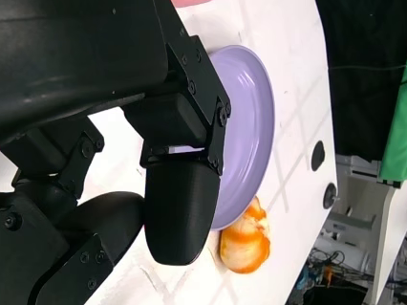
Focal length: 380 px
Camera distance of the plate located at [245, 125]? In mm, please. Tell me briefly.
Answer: Approximately 476 mm.
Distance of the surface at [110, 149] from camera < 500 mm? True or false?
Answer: true
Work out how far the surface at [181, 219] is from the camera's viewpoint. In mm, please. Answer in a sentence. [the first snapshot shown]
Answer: It's roughly 124 mm from the lens.
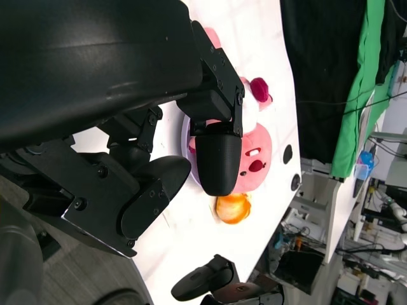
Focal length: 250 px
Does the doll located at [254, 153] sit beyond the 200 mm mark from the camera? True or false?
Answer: true
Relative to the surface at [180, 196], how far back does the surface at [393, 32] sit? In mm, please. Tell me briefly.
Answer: Close to 557 mm.
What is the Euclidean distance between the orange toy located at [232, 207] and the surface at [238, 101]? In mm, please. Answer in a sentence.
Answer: It's about 361 mm.
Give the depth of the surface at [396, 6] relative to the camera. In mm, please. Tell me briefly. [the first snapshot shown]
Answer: Looks like 834 mm.
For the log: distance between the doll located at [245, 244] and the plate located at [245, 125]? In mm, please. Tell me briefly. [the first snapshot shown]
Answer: 148 mm
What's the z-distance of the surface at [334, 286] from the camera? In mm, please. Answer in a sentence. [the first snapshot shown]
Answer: I'd estimate 3096 mm.
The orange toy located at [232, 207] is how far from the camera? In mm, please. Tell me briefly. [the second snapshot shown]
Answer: 478 mm or so.
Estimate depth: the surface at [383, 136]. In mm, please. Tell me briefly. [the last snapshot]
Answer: Somewhere near 1454 mm.
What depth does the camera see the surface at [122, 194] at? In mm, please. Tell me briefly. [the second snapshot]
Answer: Somewhere near 92 mm.
